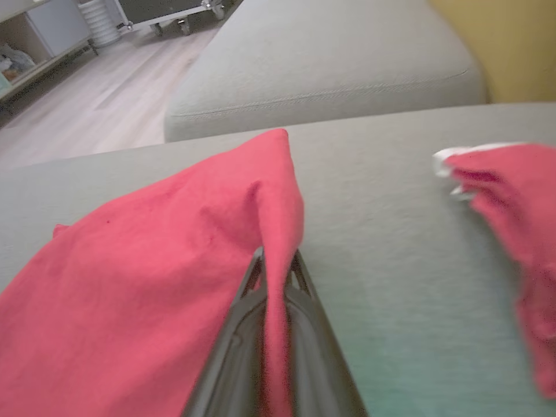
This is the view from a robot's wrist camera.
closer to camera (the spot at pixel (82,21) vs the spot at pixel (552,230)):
The spot at pixel (552,230).
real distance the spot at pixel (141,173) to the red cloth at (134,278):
21cm.
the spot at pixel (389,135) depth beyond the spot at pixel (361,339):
13cm.
